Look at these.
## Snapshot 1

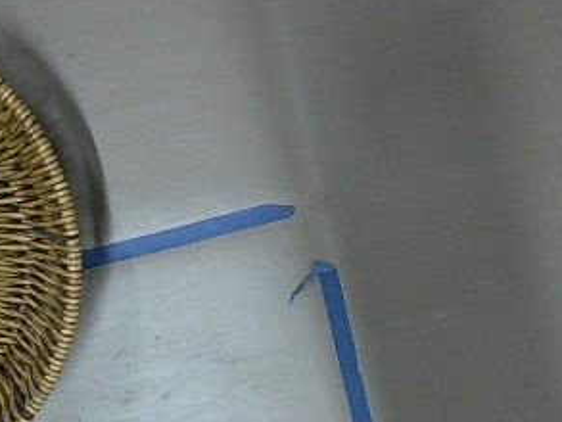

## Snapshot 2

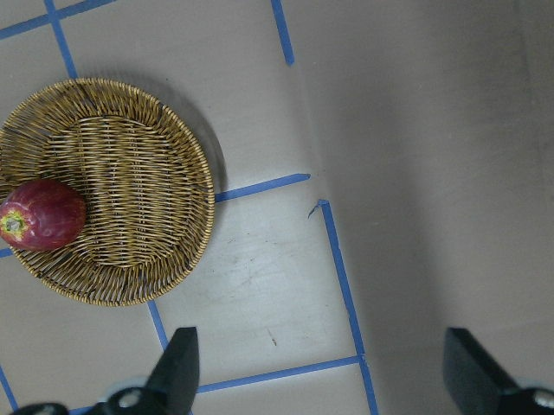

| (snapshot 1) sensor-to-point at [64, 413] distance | 47.6 cm |
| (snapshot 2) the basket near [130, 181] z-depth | 46.6 cm |
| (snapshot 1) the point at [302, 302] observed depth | 46.6 cm |
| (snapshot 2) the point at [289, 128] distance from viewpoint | 44.8 cm |
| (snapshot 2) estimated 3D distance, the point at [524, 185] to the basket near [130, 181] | 44.2 cm |
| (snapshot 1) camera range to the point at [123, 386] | 47.4 cm |
